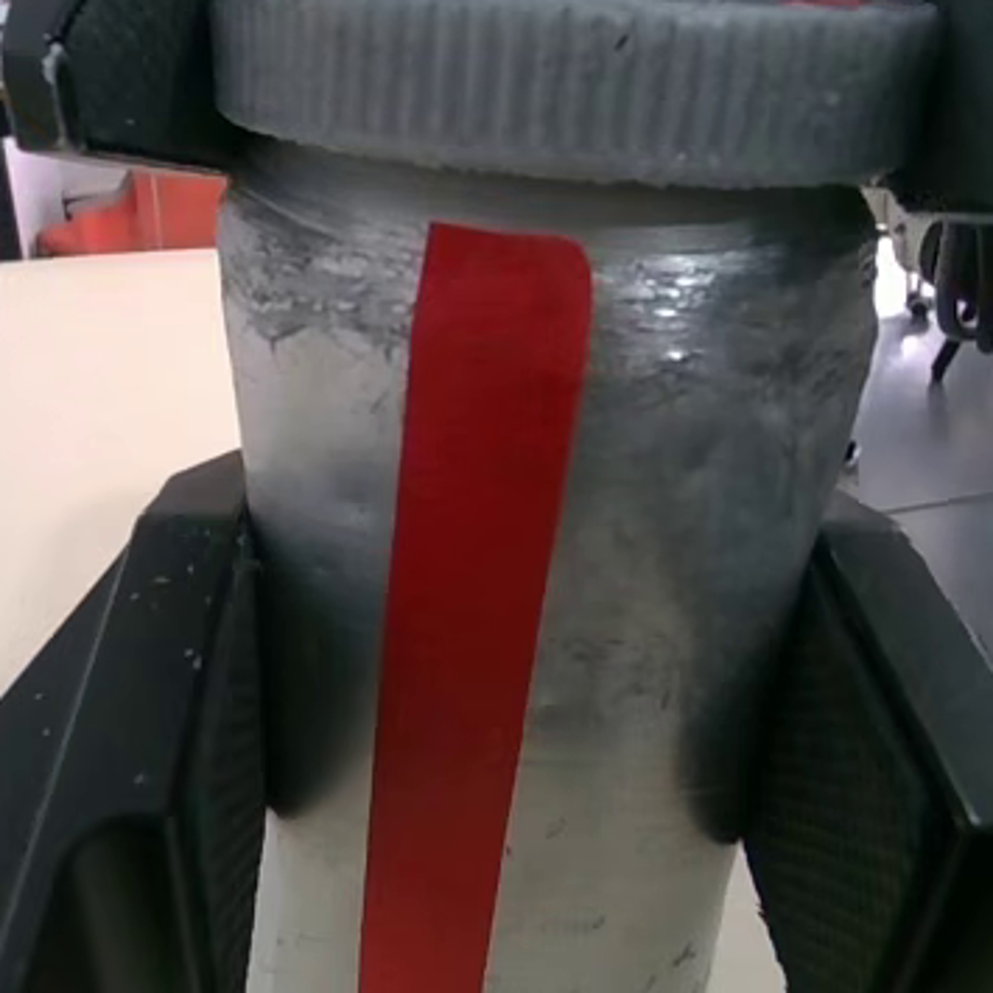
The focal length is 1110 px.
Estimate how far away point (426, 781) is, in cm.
7.3
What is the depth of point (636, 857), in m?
0.078
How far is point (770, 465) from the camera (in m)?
0.067
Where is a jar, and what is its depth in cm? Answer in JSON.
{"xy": [535, 664], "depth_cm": 6.9}
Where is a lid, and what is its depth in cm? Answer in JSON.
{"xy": [577, 60], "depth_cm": 5.6}
